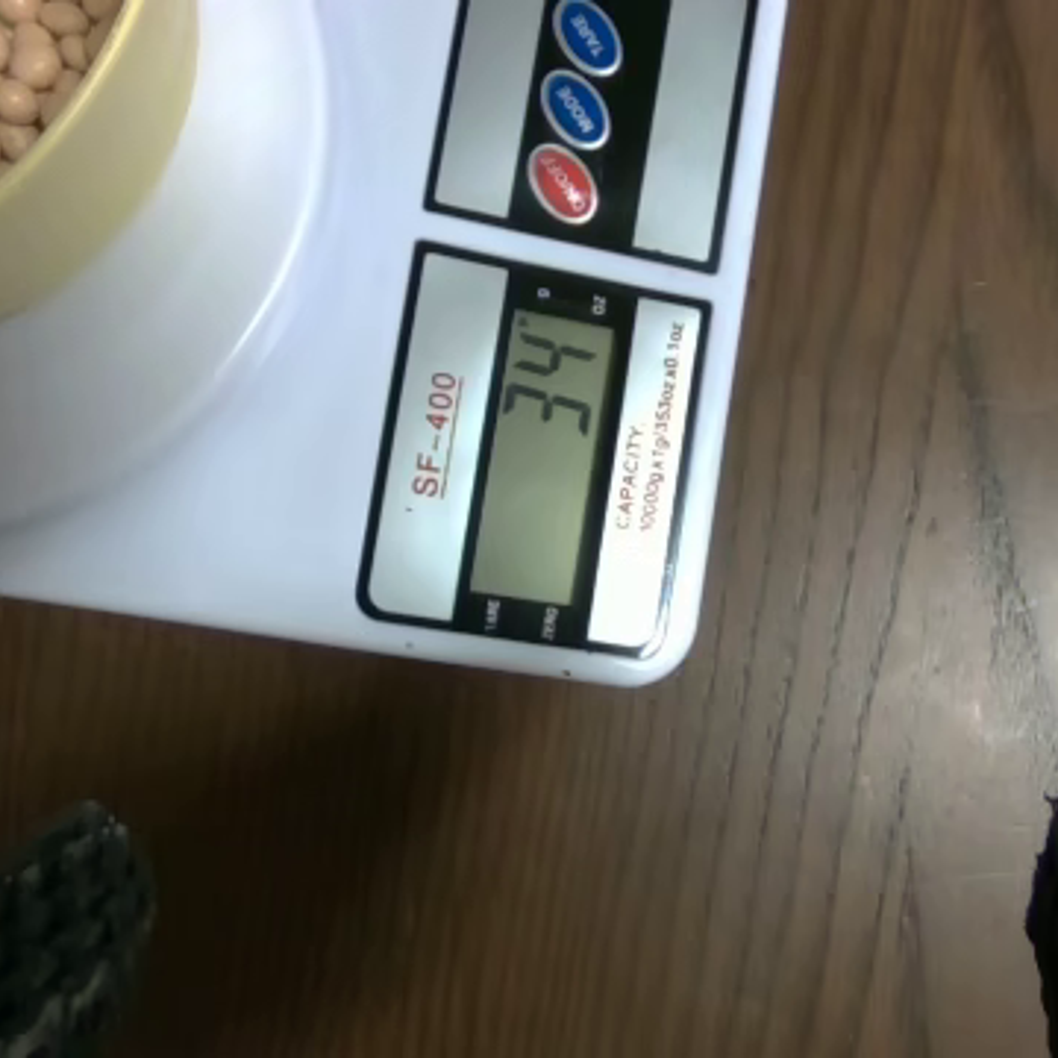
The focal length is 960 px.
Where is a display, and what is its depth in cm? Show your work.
Position in the image: (548, 430)
Opposite edges: (519, 597), (565, 322)
Size in pixels = sqrt((565 - 519)^2 + (597 - 322)^2) = 279 px
Actual size: about 5.1 cm
Distance = focal length * actual size / size in pixels = 960 * 5.1 / 279 = 17.5 cm
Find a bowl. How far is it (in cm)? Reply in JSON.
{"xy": [57, 207], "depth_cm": 11.9}
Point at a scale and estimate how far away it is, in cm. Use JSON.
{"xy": [345, 427], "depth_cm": 16.7}
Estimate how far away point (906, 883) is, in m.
0.195
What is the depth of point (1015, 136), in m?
0.209
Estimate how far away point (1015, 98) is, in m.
0.209
